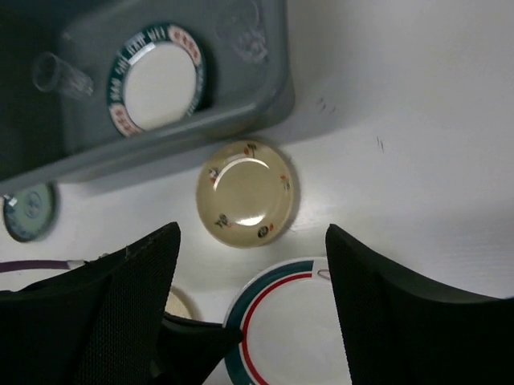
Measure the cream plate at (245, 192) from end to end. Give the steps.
True size ≈ 15.0 cm
Opposite edges: (245, 141), (245, 247)
Apparent size = 247 - 141 = 106 px
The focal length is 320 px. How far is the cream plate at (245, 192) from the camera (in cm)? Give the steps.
Depth = focal length * true size / apparent size = 320 * 15.0 / 106 = 45.3 cm
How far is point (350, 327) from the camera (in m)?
0.107
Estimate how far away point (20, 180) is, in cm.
43.2
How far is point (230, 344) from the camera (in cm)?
33.5
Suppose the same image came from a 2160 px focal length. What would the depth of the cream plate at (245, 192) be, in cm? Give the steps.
Depth = focal length * true size / apparent size = 2160 * 15.0 / 106 = 305.7 cm
